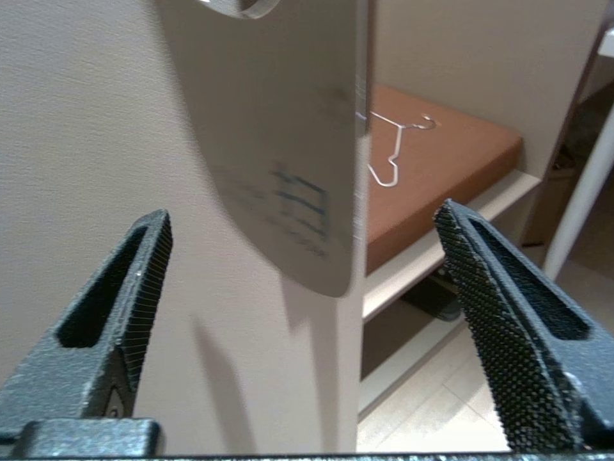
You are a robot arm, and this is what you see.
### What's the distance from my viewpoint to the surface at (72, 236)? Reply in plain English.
Its depth is about 183 millimetres.

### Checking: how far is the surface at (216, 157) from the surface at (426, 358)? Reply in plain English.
Looks like 955 millimetres.

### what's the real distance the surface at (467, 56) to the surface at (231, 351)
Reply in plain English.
It's about 813 millimetres.

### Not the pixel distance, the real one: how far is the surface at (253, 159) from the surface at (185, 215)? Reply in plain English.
About 48 millimetres apart.

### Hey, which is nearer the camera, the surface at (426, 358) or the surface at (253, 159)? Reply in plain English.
Looks like the surface at (253, 159).

